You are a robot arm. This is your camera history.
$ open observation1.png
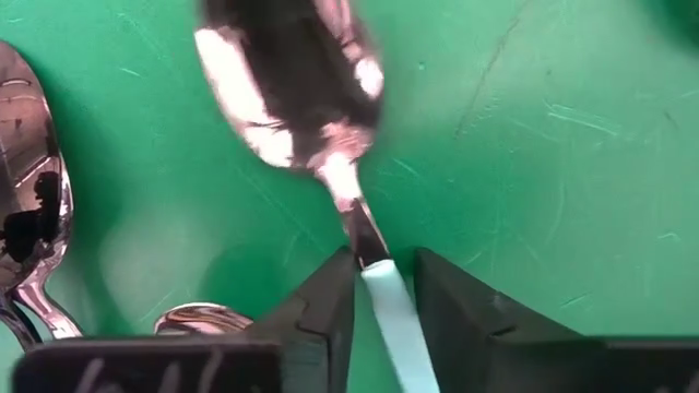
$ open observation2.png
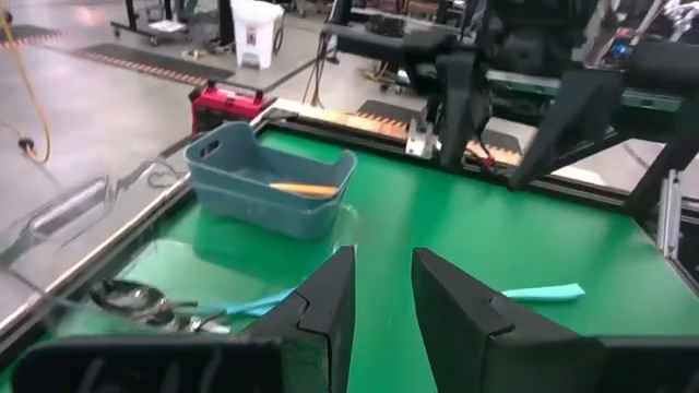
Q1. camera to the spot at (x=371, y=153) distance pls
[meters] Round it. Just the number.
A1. 0.69

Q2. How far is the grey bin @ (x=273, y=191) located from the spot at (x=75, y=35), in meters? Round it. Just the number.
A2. 4.68

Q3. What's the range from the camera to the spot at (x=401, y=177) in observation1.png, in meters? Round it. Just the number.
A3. 0.10

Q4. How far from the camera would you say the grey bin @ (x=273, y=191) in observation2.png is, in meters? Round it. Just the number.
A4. 0.40

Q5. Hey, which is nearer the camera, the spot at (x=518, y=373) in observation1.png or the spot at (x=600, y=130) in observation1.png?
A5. spot at (x=518, y=373) in observation1.png

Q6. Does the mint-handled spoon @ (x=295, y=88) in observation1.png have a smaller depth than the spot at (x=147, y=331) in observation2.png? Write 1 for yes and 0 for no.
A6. 1

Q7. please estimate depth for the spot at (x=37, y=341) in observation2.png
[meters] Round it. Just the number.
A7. 0.30

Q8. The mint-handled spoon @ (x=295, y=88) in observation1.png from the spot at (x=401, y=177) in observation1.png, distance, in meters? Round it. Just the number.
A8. 0.04

